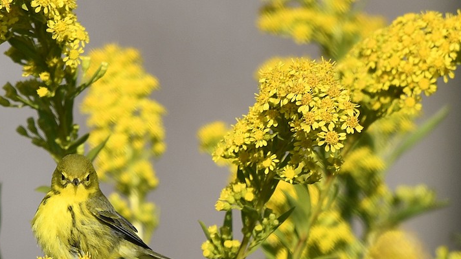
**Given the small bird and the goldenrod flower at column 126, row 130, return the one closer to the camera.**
the goldenrod flower

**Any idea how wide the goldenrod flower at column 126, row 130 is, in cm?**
4.7 cm

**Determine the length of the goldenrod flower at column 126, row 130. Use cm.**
12.3 cm

